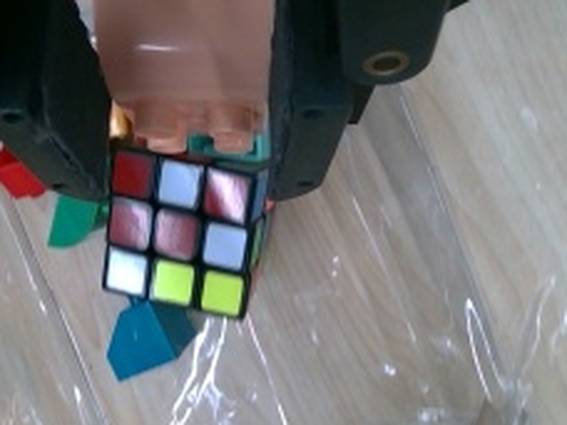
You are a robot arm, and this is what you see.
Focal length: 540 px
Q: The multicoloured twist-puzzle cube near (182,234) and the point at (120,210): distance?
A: About 0.025 meters
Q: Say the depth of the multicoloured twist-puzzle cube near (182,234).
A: About 0.194 meters
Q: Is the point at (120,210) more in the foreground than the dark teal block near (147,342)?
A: Yes
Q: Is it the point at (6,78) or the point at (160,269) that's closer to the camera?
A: The point at (6,78)
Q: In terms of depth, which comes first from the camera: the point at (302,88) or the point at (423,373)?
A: The point at (302,88)
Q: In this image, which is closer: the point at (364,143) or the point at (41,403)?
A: The point at (364,143)
